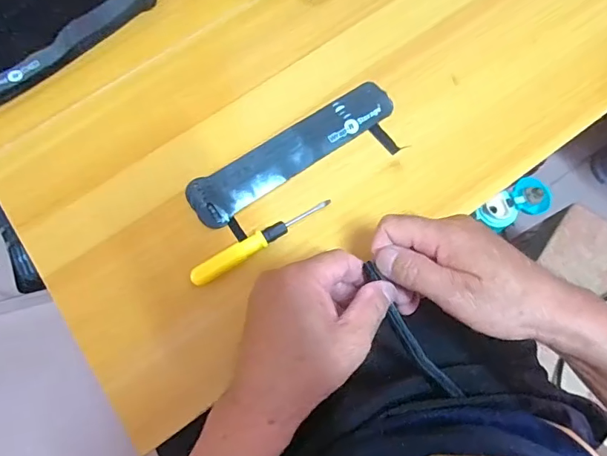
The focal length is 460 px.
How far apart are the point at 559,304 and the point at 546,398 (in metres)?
0.207

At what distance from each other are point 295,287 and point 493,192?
0.218 meters

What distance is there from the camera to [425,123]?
418 millimetres

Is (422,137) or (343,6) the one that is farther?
(343,6)

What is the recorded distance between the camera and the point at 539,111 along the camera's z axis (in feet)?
1.398

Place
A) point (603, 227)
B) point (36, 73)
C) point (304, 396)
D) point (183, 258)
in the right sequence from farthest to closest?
point (603, 227)
point (36, 73)
point (183, 258)
point (304, 396)

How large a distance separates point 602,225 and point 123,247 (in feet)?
2.140

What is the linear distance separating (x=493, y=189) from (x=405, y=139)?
8.9 cm

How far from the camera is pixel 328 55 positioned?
43.6cm

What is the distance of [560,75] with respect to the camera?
0.435 metres

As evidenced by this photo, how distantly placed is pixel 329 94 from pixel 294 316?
230 millimetres

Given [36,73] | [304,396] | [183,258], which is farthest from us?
[36,73]

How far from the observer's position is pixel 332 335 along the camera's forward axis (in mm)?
277

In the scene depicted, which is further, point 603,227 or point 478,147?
point 603,227

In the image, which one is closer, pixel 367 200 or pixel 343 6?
pixel 367 200

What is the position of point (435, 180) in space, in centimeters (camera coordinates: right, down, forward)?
(11.7, -4.2, 40.4)

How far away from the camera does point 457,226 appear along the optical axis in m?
0.302

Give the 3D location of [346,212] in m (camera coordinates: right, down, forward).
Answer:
(0.038, -0.013, 0.395)

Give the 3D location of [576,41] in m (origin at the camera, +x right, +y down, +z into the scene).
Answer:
(0.264, -0.180, 0.442)

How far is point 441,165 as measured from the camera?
0.409 meters

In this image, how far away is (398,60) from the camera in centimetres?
43.2

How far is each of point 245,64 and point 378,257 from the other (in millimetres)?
235

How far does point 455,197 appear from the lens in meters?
0.400
